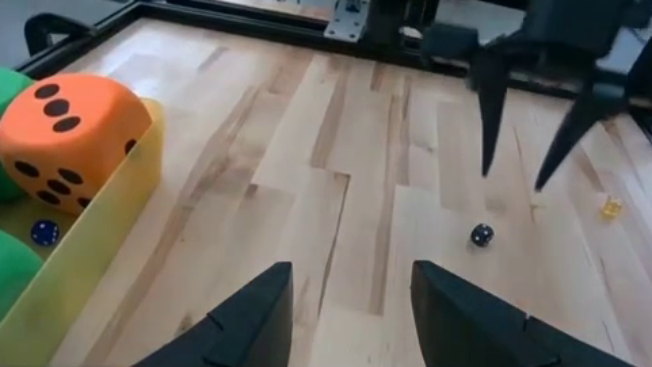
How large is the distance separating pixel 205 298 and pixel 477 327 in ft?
0.848

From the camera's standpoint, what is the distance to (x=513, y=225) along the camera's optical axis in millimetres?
403

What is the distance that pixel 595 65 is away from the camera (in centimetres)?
31.0

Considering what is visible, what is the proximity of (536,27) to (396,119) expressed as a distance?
22.8 centimetres

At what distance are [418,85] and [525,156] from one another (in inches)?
6.87

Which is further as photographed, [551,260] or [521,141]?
[521,141]

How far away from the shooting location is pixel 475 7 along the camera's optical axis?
37.80 inches

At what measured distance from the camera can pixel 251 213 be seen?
0.370 m

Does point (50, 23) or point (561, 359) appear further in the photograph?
point (50, 23)

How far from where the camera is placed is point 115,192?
11.79 inches

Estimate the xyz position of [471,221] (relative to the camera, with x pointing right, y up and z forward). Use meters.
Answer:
(0.131, -0.035, 0.399)

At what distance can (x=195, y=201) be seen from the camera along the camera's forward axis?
1.223ft

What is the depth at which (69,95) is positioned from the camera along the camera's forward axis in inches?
12.17

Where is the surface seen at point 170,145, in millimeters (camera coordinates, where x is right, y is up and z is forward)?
(-153, 37, 428)

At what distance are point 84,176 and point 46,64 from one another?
282 mm

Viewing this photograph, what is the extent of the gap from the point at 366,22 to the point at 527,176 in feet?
1.045

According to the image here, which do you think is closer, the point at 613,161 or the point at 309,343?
the point at 309,343

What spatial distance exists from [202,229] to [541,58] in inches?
11.16

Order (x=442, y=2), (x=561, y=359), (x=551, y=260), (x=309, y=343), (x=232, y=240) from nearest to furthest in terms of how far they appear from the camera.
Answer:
(x=561, y=359) → (x=309, y=343) → (x=232, y=240) → (x=551, y=260) → (x=442, y=2)

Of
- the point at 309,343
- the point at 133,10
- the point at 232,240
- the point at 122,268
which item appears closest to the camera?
the point at 309,343

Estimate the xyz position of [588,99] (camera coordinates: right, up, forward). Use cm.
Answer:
(18.0, 5.7, 30.5)

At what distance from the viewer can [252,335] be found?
2.60 inches

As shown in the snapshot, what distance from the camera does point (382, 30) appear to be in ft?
2.073
